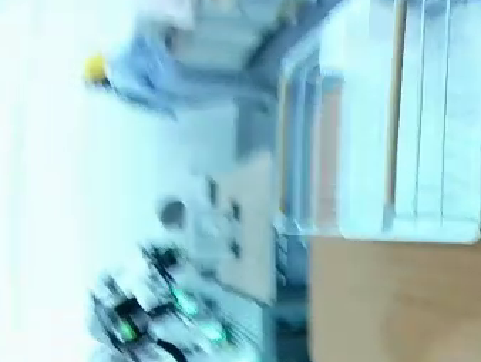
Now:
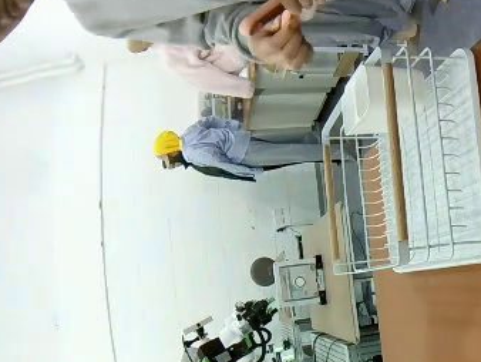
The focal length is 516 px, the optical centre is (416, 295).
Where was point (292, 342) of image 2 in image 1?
[196, 295]
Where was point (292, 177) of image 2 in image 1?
[213, 117]
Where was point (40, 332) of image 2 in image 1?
out of view
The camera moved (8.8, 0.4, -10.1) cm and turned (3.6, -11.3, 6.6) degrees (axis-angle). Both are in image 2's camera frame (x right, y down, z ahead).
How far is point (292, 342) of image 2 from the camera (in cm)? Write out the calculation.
Same point in image 1: (196, 295)
Lens distortion: too large to triangulate
Estimated depth ≈ 418.5 cm
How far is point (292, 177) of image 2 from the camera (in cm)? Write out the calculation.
Same point in image 1: (213, 117)
Lens distortion: too large to triangulate
Estimated depth ≈ 579.1 cm
